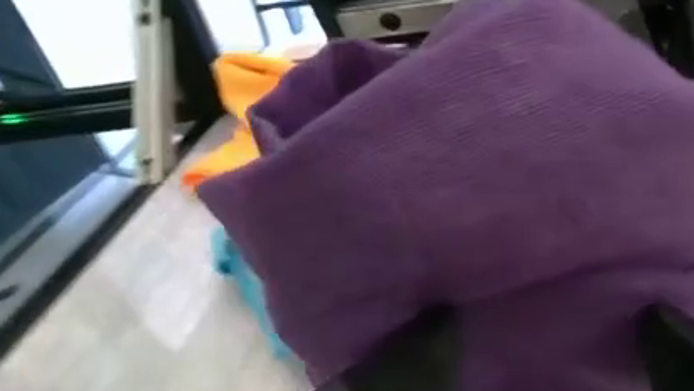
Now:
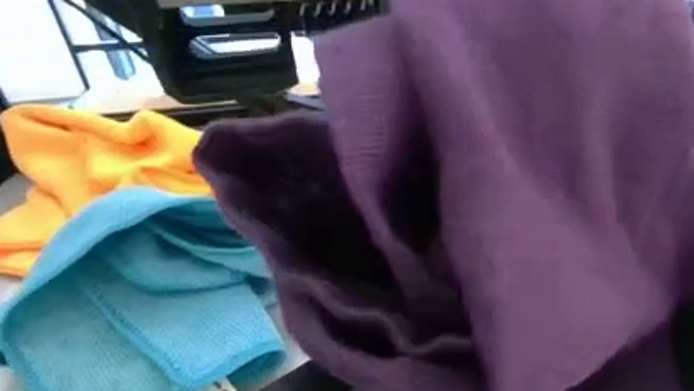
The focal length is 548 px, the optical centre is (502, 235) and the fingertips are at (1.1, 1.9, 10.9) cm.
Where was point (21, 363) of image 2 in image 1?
[241, 272]
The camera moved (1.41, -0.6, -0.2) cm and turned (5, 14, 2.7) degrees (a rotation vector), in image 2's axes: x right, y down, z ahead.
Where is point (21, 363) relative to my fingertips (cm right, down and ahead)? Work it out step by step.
In image 1: (241, 272)
Lens distortion: small, but there's too little parallax to triangulate reliably
Depth by eye ≈ 21.4 cm
Right of the camera ≈ -19.1 cm
Down from the camera ≈ 5.1 cm
Offset = (right, down, depth) − fingertips = (-19.1, 5.1, 21.4) − (1.1, 1.9, 10.9) = (-20.2, 3.2, 10.5) cm
Is that point where the fingertips would close? no
